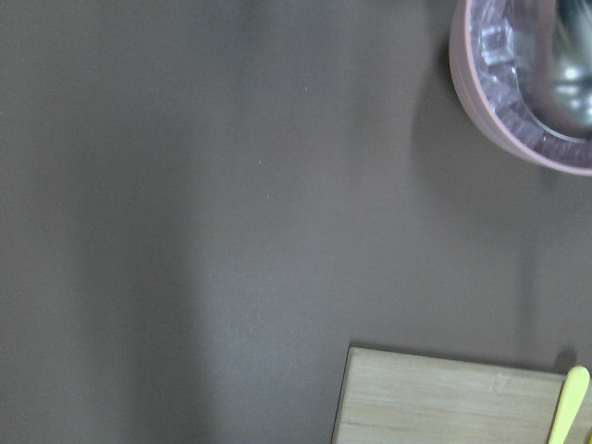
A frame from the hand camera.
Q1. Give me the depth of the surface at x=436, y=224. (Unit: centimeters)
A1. 39.3 centimeters.

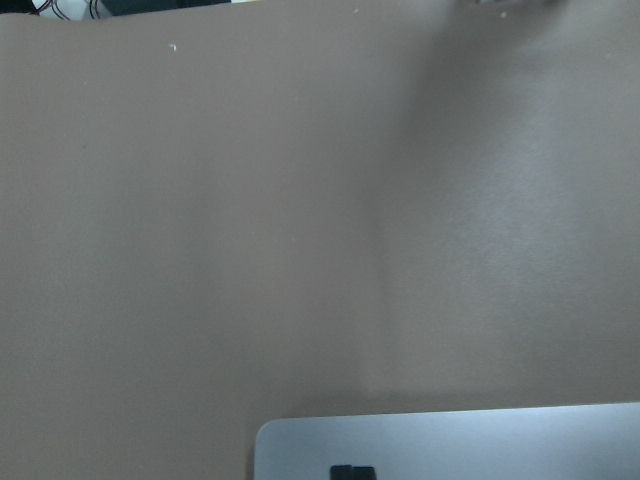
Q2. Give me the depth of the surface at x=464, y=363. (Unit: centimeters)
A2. 21.6 centimeters.

